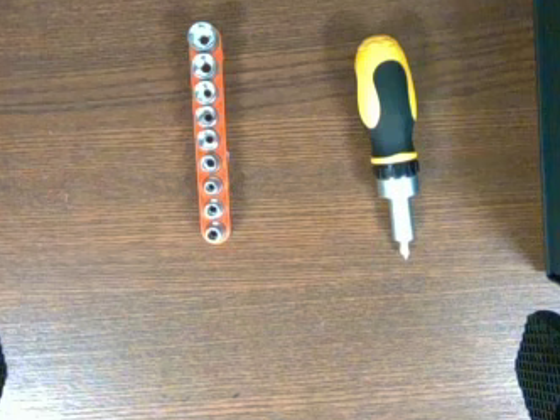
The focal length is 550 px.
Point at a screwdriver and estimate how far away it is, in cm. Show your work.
Position in the image: (385, 80)
Opposite edges: (381, 35), (398, 244)
Apparent size = sqrt((398 - 381)^2 + (244 - 35)^2) = 210 px
True size ≈ 11.2 cm
Depth = focal length * true size / apparent size = 550 * 11.2 / 210 = 29.3 cm
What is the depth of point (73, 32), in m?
0.32
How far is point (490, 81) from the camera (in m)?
0.31
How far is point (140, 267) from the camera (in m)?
0.31
